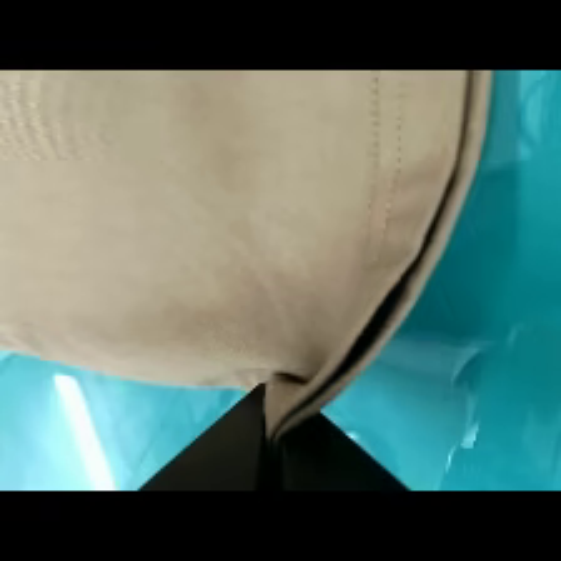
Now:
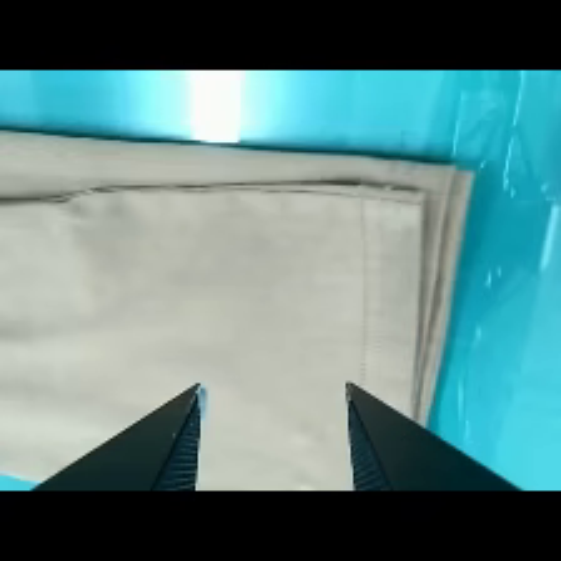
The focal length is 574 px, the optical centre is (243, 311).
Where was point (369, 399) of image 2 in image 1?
on the gripper
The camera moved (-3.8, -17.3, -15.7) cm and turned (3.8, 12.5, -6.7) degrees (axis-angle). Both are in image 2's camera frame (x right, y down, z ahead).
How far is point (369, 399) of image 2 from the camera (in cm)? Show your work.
Match in image 1: it moves with the camera, so can't triangulate
Estimated depth ≈ 14.9 cm
